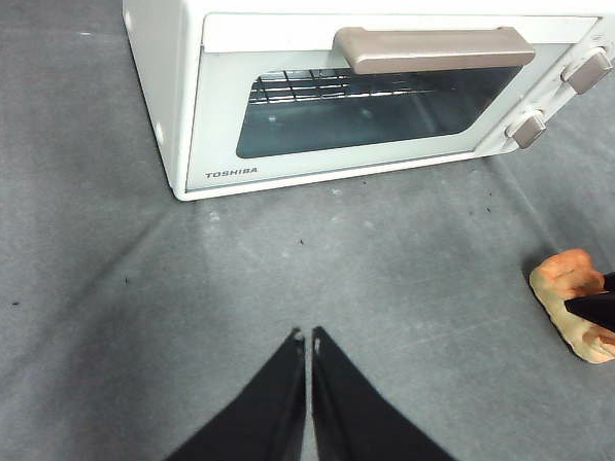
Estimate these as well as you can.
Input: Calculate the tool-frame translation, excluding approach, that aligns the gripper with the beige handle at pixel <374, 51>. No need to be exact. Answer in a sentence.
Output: Pointing the fingers straight at the beige handle at pixel <374, 51> calls for a shift of 36 millimetres right and 73 millimetres up.
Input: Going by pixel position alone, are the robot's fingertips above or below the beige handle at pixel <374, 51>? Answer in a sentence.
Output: In the photo, the robot's fingertips are below the beige handle at pixel <374, 51>.
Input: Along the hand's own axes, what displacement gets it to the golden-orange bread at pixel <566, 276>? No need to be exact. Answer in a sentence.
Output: Using the gripper's own axes, the move from the fingertips to the golden-orange bread at pixel <566, 276> is 234 millimetres right, 119 millimetres down and 273 millimetres forward.
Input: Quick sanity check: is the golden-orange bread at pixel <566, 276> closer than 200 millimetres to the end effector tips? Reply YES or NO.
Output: NO
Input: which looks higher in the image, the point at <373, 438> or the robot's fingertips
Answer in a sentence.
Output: In the image, the robot's fingertips appear higher than the point at <373, 438>.
